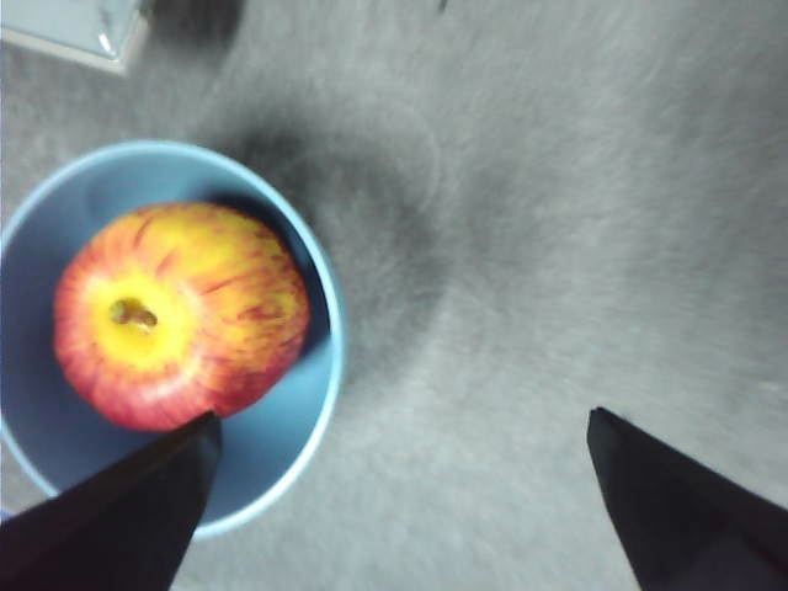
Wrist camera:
Input: Which one's closer to my fingers, the apple or the bowl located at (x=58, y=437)? Answer in a sentence.
Output: Weighing the apple against the bowl, the one closer to the hand is the apple.
